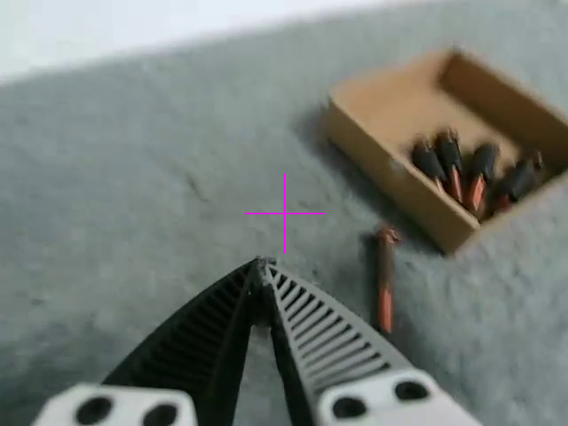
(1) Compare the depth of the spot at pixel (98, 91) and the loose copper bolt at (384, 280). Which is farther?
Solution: spot at pixel (98, 91)
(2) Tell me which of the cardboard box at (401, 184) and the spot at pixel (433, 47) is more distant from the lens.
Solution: spot at pixel (433, 47)
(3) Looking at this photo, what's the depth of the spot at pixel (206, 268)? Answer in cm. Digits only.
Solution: 27.0
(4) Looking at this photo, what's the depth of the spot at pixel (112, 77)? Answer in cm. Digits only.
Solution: 40.2
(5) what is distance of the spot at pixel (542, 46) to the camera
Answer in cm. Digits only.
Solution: 48.6
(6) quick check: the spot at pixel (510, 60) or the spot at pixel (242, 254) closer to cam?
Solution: spot at pixel (242, 254)
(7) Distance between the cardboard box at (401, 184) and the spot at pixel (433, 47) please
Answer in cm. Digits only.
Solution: 26.4
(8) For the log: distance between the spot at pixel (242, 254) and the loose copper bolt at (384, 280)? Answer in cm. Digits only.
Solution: 9.8
